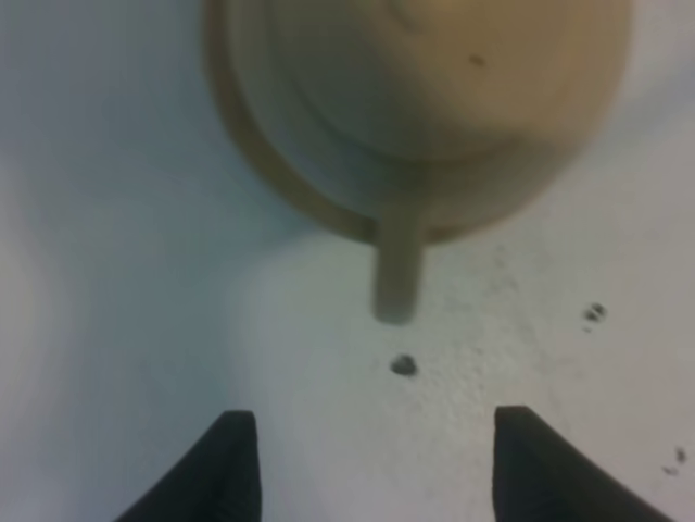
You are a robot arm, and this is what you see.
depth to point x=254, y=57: 173 millimetres
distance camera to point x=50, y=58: 172 millimetres
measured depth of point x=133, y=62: 172 millimetres
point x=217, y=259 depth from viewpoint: 176 millimetres
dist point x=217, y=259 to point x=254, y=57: 54 millimetres
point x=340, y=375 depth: 178 millimetres
